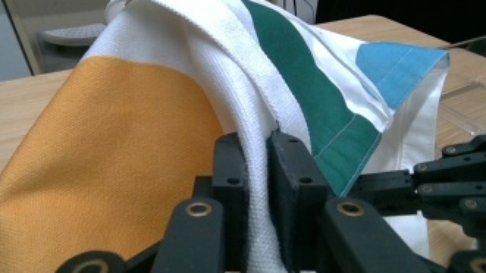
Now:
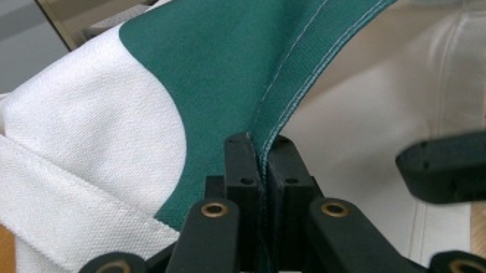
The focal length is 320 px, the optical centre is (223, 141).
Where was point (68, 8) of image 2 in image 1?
[32, 6]
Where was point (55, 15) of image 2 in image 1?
[16, 10]
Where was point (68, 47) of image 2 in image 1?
[21, 45]
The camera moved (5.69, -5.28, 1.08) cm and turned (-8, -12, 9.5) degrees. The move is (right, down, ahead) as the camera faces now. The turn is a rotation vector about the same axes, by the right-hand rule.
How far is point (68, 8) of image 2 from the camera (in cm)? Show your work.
In image 1: (32, 6)
Lens distortion: small
Corrected for the turn = (32, 6) rotated by (8, 12, -9.5) degrees = (84, -5)
Parallax in x = 84 − 68 = 16 px
Pixels from centre = 84 − 223 = -139 px
Depth = (focal length × move right − pixels from centre × move ahead) ÷ parallax = (320 × 5.69 − (-139) × 1.08) ÷ 16 = (1820.8 − (-150.12)) ÷ 16 = 1970.92 ÷ 16 = 123.2 cm
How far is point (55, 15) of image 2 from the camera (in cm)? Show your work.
In image 1: (16, 10)
Lens distortion: small
Corrected for the turn = (16, 10) rotated by (8, 12, -9.5) degrees = (71, 3)
Parallax in x = 71 − 55 = 16 px
Pixels from centre = 71 − 223 = -152 px
Depth = (focal length × move right − pixels from centre × move ahead) ÷ parallax = (320 × 5.69 − (-152) × 1.08) ÷ 16 = (1820.8 − (-164.16)) ÷ 16 = 1984.96 ÷ 16 = 124.1 cm
